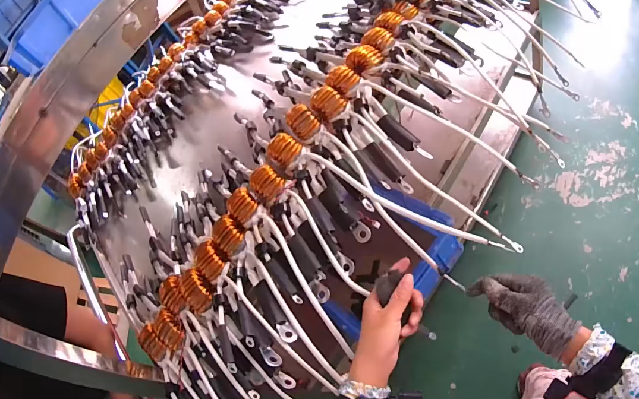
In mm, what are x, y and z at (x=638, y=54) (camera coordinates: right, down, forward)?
(1720, -790, 1311)

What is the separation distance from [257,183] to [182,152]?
41.3 cm

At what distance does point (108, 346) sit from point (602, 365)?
2.586 ft

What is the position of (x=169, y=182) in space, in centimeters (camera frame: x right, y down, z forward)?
(-35.3, -3.5, 80.2)

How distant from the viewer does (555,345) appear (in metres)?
0.303

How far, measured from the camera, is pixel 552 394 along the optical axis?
297 mm

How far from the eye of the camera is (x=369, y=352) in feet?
1.255

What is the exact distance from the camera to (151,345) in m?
0.496

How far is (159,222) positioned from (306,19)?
2.011 feet

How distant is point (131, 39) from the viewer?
0.919 feet

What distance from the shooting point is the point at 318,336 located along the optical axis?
434 millimetres

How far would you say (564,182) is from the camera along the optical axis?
1247 millimetres

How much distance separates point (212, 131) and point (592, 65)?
186.7 cm

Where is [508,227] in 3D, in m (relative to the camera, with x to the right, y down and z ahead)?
(0.746, 0.123, 1.320)

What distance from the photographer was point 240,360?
1.547 ft

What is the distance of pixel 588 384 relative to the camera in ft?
0.903
